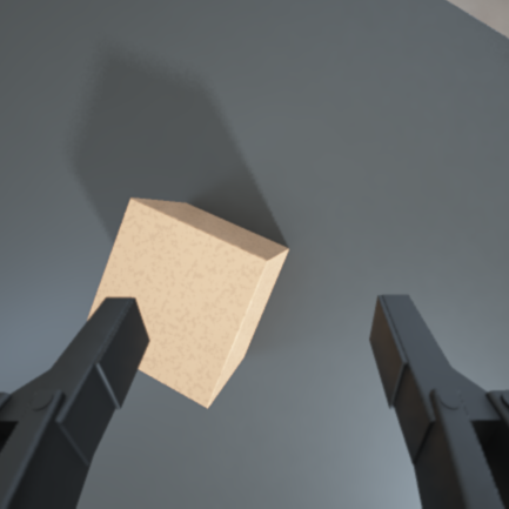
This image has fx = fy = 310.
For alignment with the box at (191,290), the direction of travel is left.
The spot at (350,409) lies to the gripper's right.
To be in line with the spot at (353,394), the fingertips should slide 7.0cm right.
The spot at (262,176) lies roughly 17.7cm from the fingertips.
